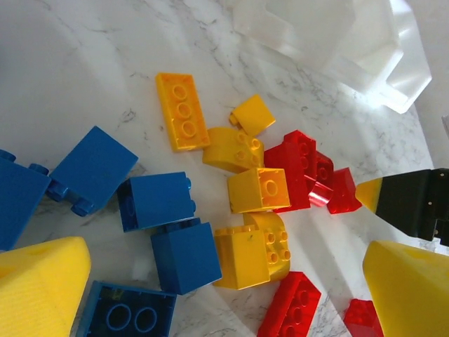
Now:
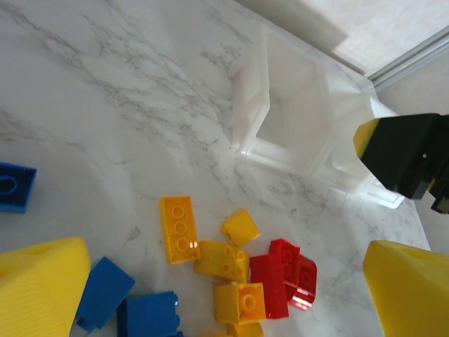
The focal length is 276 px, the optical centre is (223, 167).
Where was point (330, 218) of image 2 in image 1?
[341, 120]
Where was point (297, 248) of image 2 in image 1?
[314, 142]
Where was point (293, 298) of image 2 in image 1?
[311, 193]
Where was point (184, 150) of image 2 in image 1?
[179, 27]
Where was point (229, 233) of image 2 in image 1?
[240, 121]
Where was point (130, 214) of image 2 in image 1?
[121, 93]
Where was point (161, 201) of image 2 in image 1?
[158, 78]
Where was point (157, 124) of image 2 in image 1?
out of view
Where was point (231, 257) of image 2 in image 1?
[245, 144]
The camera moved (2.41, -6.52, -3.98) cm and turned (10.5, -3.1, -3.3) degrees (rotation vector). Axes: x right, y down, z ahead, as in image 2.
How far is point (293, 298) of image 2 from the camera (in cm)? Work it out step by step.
Match in image 1: (311, 193)
Lens distortion: small
With the camera's turn undone = (311, 193) rotated by (-10.5, 3.1, 3.3) degrees = (328, 252)
Shift in y = 252 - 298 = -46 px
Pixels from centre = 252 - 167 = 85 px
Depth = (focal length * move down - pixels from centre * move ahead) / shift = (276 * (-6.52) - 85 * (-3.98)) / (-46) = (-1799.52 - (-338.3)) / (-46) = -1461.22 / (-46) = 31.8 cm
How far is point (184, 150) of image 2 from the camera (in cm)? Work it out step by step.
Match in image 1: (179, 27)
Lens distortion: small
With the camera's turn undone = (179, 27) rotated by (-10.5, 3.1, 3.3) degrees = (203, 85)
Shift in y = 85 - 150 = -65 px
Pixels from centre = 85 - 167 = -82 px
Depth = (focal length * move down - pixels from centre * move ahead) / shift = (276 * (-6.52) - (-82) * (-3.98)) / (-65) = (-1799.52 - 326.36) / (-65) = -2125.88 / (-65) = 32.7 cm
